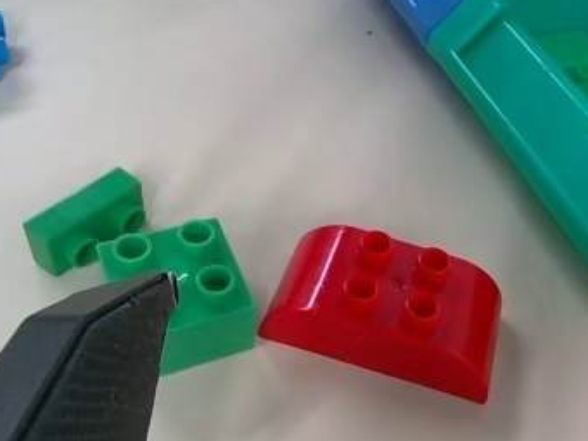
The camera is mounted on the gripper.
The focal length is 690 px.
Depth estimate for the spot at pixel (111, 339), please.
Roughly 8.3 cm.
How far does the spot at pixel (75, 417) lie from the point of view of this shot?
Roughly 7.2 cm.
What depth would a depth sensor at the camera report for the spot at pixel (367, 320)?
Roughly 16.9 cm.
Is it more than 4 cm from the camera to the spot at pixel (130, 360)? (Y/N)
Y.
What's farther from the viewpoint: the spot at pixel (223, 113) or the spot at pixel (576, 315)?
The spot at pixel (223, 113).
Estimate, in the real 3D scene, the distance from the spot at pixel (130, 360) to the spot at pixel (367, 320).
Roughly 9.0 cm.
Report the depth value at the spot at pixel (524, 242).
Roughly 21.4 cm.
